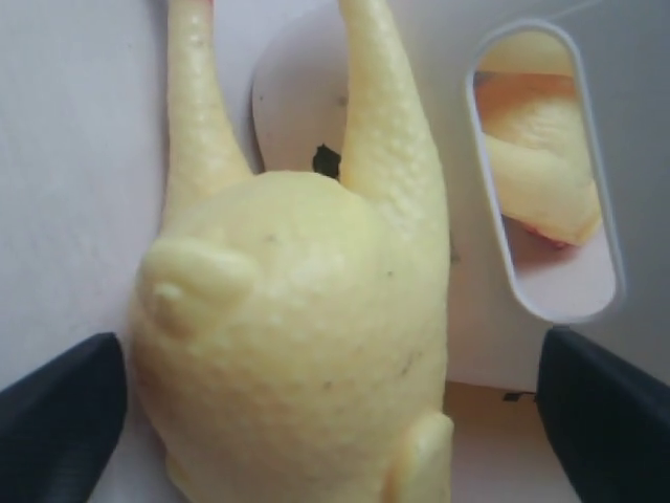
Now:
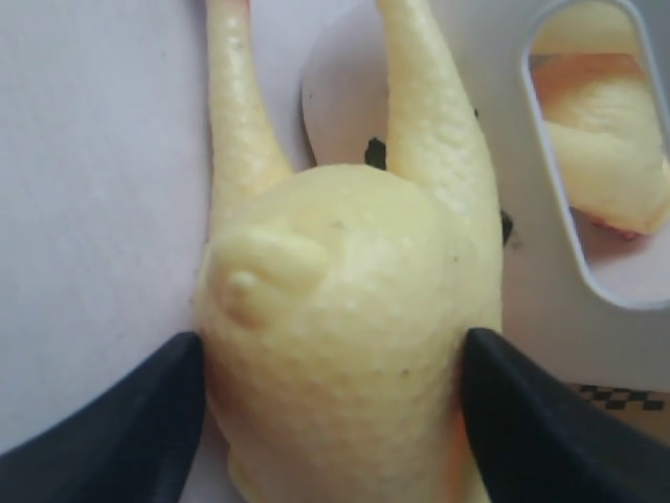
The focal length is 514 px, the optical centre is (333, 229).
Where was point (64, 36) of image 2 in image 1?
[19, 21]
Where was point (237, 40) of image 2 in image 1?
[197, 38]
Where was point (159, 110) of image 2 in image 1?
[115, 102]
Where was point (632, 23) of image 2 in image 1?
[569, 56]
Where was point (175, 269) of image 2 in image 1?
[125, 264]
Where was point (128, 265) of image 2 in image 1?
[76, 258]
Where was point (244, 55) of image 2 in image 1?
[204, 53]
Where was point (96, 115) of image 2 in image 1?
[49, 104]
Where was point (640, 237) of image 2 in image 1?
[569, 247]
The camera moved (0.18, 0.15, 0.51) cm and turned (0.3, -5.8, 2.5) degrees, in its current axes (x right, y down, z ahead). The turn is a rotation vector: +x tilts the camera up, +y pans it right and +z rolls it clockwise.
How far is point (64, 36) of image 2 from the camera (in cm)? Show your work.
In image 1: (19, 21)
Lens distortion: small
With the camera's turn undone = (19, 21) rotated by (-0.3, 5.8, -2.5) degrees = (79, 47)
Disparity in x = 79 − 64 = 15 px
Pixels from centre = 79 − 333 = -254 px
Depth = (focal length × move right − pixels from centre × move ahead) / disparity = (514 × 0.18 − (-254) × 0.51) / 15 = (92.52 − (-129.54)) / 15 = 222.06 / 15 = 14.8 cm
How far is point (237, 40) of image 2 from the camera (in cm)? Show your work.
In image 1: (197, 38)
Lens distortion: small
With the camera's turn undone = (197, 38) rotated by (-0.3, 5.8, -2.5) degrees = (244, 50)
Disparity in y = 50 − 40 = 10 px
Pixels from centre = 50 − 229 = -179 px
Depth = (focal length × move down − pixels from centre × move ahead) / disparity = (514 × 0.15 − (-179) × 0.51) / 10 = (77.1 − (-91.29)) / 10 = 168.39 / 10 = 16.8 cm
